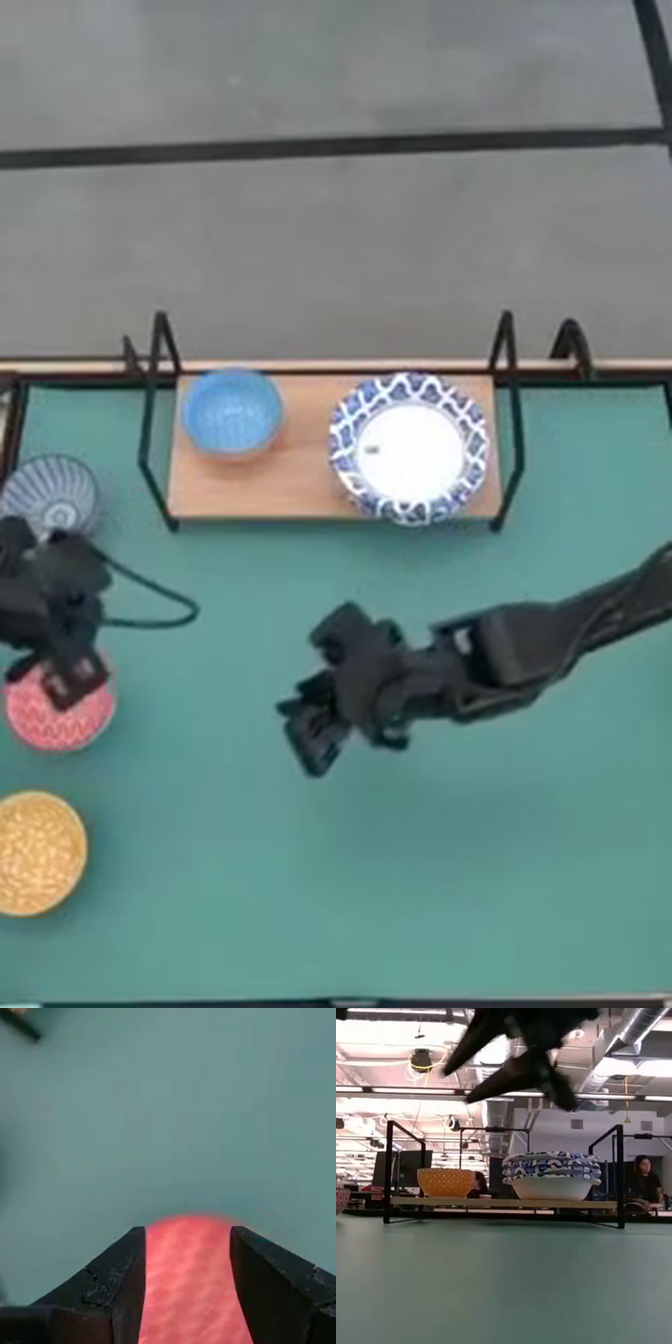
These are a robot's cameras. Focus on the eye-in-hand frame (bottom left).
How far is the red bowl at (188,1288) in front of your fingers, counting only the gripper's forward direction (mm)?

approximately 109 mm

